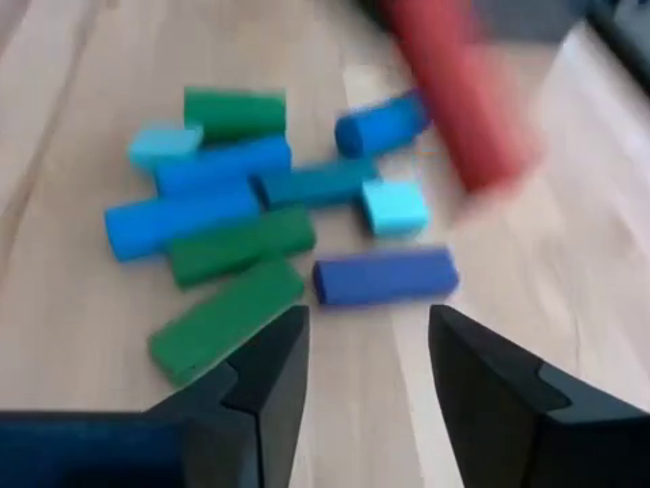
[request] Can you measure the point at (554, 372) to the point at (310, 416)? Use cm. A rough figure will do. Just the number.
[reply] 14
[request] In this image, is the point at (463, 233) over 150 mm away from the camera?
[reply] Yes
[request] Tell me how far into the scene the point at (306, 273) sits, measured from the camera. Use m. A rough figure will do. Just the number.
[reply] 0.23
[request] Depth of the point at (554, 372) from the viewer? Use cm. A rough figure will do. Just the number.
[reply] 7
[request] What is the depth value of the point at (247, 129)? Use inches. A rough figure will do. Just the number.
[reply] 10
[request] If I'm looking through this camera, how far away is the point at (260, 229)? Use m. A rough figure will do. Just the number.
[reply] 0.23
